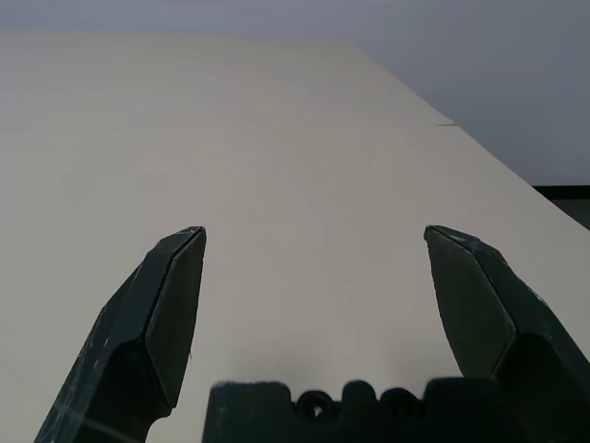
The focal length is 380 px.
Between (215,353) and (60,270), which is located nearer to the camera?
(215,353)

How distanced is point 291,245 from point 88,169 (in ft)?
0.68

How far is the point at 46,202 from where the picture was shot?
0.30 meters

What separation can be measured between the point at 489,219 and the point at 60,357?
33.2 cm

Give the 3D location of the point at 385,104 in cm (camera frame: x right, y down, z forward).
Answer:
(12.5, -16.2, 52.3)

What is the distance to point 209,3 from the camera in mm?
689

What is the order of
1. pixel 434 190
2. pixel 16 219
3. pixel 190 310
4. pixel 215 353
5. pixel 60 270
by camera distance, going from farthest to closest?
pixel 434 190 > pixel 16 219 > pixel 60 270 > pixel 215 353 > pixel 190 310

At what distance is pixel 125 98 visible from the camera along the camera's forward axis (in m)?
0.47

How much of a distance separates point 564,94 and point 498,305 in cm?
110.4

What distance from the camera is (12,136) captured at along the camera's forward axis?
1.242 ft

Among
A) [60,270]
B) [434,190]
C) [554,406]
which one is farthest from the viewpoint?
[434,190]

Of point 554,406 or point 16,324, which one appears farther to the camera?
point 16,324

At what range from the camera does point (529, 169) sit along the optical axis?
1.05m

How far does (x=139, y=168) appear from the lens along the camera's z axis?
1.154 feet

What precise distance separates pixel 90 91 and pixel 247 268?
38.0 cm

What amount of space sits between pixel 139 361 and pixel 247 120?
403mm

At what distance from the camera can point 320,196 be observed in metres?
0.34

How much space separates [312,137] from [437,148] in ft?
0.47

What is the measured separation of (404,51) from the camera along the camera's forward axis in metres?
0.80

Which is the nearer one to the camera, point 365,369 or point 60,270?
point 365,369

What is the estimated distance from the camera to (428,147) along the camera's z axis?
0.43 m

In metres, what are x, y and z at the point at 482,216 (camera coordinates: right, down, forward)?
(0.166, -0.005, 0.335)

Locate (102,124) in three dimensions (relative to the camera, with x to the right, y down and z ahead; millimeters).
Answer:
(-215, -108, 413)
